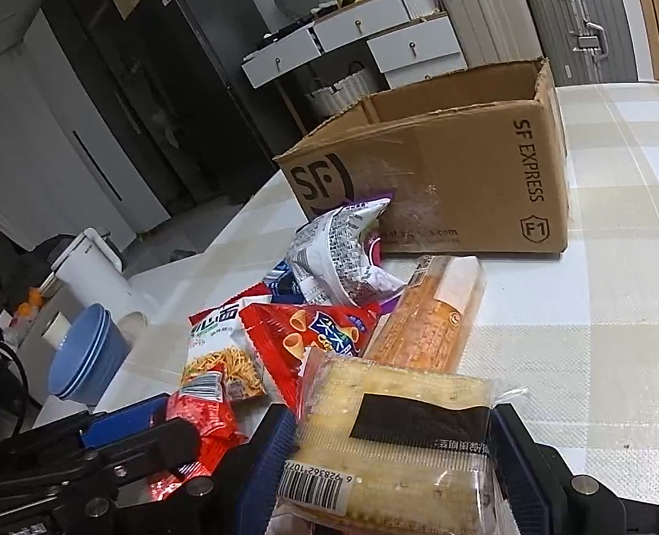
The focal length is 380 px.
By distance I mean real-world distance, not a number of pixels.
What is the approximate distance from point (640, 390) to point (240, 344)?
10.07 inches

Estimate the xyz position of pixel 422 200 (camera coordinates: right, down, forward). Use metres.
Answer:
(0.064, -0.048, 0.259)

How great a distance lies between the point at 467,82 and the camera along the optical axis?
1.089 ft

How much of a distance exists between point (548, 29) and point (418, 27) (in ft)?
1.838

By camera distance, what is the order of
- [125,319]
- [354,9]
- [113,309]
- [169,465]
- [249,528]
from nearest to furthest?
[249,528], [169,465], [125,319], [113,309], [354,9]

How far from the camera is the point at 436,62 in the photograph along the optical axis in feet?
4.929

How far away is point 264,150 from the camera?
7.133ft

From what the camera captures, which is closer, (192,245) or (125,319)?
(125,319)

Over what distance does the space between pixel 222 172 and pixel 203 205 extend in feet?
2.071

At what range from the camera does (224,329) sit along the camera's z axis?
0.276 m

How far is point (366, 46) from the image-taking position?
1.743 metres

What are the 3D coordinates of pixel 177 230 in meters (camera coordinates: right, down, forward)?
(-1.294, -0.339, 3.018)

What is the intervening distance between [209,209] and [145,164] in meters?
0.745

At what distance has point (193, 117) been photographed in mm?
2264

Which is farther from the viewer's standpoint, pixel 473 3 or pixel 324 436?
pixel 473 3

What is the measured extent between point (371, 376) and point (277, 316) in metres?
0.090

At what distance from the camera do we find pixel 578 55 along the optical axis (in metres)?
1.157

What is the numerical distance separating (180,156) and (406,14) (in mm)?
1914

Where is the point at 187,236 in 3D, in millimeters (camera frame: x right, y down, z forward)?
(-1065, -252, 2695)

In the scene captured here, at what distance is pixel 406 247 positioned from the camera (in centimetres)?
30.1

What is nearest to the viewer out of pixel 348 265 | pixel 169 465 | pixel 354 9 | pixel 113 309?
pixel 169 465

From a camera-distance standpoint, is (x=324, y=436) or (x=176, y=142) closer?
(x=324, y=436)

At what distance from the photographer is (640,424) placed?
0.122 m
